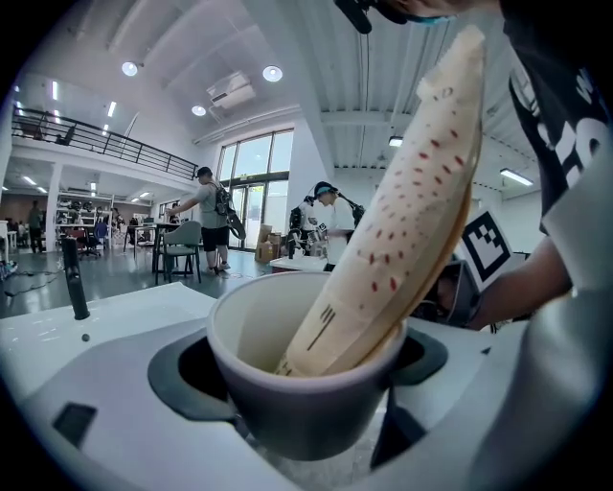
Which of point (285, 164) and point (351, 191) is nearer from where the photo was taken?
point (351, 191)

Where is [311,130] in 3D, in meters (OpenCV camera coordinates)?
(0.086, -1.746, 1.858)

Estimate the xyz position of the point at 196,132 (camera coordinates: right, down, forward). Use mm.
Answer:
(-4668, -4834, 4341)

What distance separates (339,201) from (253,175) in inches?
177.52

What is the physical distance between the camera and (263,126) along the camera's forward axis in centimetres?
408.5

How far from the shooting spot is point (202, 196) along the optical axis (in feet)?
5.570

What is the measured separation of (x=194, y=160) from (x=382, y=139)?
7067 mm

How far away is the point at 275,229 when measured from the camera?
4.520m

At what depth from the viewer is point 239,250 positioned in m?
4.966

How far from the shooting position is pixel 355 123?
1.636 m

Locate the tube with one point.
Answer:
(402, 202)

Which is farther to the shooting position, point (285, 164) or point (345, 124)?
point (285, 164)

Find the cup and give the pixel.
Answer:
(305, 385)

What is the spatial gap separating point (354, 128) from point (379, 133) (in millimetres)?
465

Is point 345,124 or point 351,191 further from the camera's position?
point 351,191

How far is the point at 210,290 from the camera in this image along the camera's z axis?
1478 mm

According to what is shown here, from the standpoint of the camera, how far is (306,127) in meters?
3.713

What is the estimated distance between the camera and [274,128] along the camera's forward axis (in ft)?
13.610

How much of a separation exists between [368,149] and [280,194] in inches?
113.59
